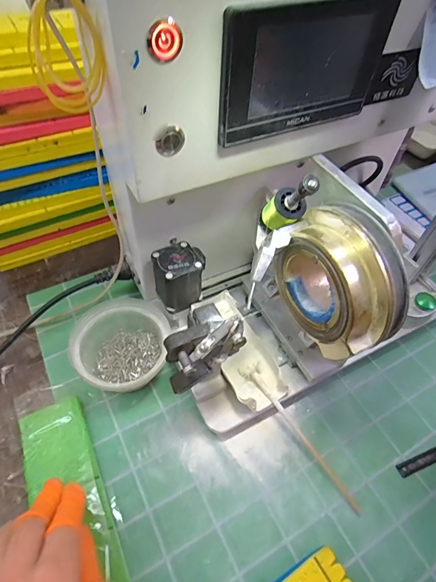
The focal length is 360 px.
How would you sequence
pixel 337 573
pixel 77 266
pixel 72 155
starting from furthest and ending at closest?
pixel 77 266
pixel 72 155
pixel 337 573

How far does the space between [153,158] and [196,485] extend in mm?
284

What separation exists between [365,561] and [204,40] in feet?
1.344

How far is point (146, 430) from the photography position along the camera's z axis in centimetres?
35.9

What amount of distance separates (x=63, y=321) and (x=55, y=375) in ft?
0.234

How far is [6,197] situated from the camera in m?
0.422

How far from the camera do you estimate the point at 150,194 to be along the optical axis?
0.272 m

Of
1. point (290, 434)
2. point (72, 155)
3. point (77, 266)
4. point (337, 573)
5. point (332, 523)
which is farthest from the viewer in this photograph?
point (77, 266)

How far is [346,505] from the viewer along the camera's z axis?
32.7 cm

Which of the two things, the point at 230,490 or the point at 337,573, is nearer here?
the point at 337,573

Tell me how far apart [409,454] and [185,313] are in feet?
0.872

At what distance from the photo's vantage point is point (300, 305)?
0.314 meters

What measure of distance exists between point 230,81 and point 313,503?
1.153 ft

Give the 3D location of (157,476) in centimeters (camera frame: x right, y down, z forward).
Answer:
(-5.6, 17.1, 33.3)

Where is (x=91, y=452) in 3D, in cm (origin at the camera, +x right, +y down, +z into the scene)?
(-11.7, 14.9, 33.4)

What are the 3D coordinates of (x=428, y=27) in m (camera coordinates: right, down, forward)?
(0.166, -0.208, 0.285)

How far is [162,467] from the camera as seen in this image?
33.9 cm

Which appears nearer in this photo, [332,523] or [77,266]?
[332,523]

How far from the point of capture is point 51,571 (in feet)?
0.701

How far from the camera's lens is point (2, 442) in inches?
13.60

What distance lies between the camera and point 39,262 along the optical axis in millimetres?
487

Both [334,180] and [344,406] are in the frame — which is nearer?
[334,180]

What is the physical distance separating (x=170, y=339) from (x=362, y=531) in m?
0.242
